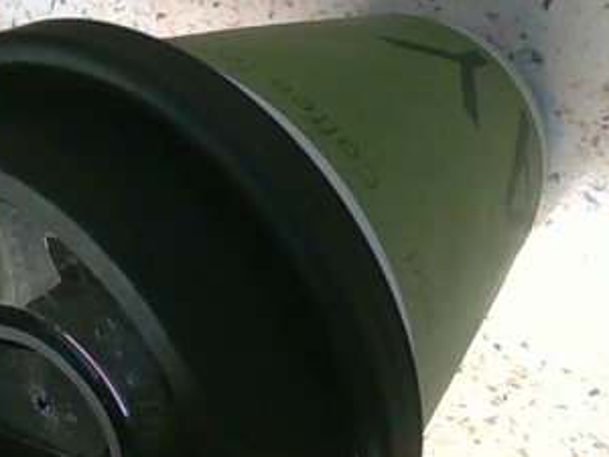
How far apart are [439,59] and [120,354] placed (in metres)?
0.084

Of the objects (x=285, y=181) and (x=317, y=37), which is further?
(x=317, y=37)

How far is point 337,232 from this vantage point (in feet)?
0.274

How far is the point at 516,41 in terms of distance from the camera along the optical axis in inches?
6.68

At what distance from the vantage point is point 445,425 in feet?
0.710

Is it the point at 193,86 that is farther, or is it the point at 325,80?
the point at 325,80

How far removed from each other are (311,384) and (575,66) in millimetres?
110

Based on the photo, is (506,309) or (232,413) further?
(506,309)

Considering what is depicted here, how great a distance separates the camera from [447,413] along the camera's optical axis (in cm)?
21.5

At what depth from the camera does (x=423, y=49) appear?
0.459 ft

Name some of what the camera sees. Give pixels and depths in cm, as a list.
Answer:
- black lid [130, 344]: 8.0 cm

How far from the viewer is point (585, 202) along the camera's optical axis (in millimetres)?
174

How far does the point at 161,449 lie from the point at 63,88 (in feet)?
0.138

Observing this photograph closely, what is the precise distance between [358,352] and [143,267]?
0.077 ft

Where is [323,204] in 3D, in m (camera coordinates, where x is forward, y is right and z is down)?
(0.084, 0.002, -0.003)

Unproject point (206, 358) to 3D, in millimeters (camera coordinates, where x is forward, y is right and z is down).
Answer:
(76, -10, 12)

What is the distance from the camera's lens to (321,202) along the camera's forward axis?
0.084 m

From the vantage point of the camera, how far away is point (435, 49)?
0.473 ft
